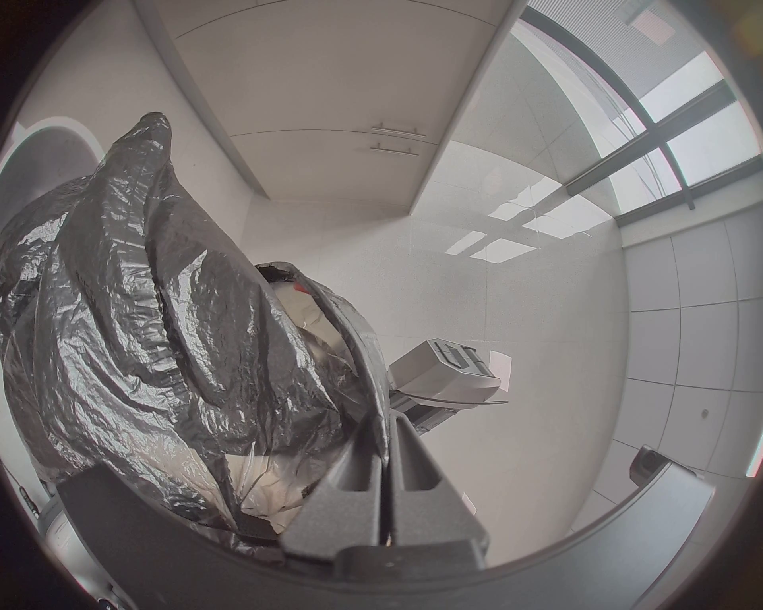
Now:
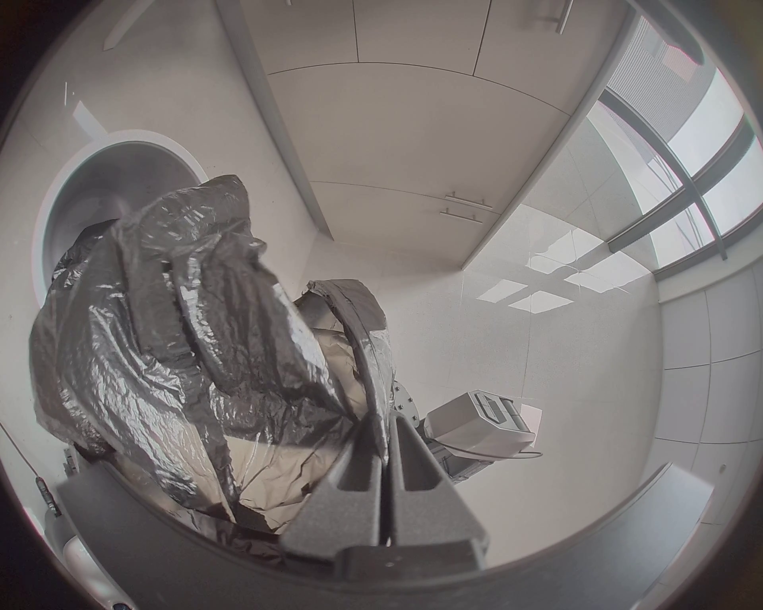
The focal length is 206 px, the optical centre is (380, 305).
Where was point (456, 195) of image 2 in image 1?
[385, 127]
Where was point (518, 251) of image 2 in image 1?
[470, 193]
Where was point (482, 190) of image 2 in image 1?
[413, 118]
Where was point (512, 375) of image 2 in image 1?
[472, 319]
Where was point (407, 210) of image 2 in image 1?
[337, 151]
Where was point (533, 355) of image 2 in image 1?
[493, 297]
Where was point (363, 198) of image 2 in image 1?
[288, 145]
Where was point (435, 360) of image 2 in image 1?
[389, 310]
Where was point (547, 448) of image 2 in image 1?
[517, 391]
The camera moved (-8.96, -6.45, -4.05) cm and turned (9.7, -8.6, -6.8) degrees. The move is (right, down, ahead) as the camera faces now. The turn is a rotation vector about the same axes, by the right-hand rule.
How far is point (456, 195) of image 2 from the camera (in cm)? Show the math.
In image 1: (385, 127)
Lens distortion: too large to triangulate
Depth ≈ 57.0 cm
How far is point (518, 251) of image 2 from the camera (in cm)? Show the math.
In image 1: (470, 193)
Lens distortion: too large to triangulate
Depth ≈ 100.4 cm
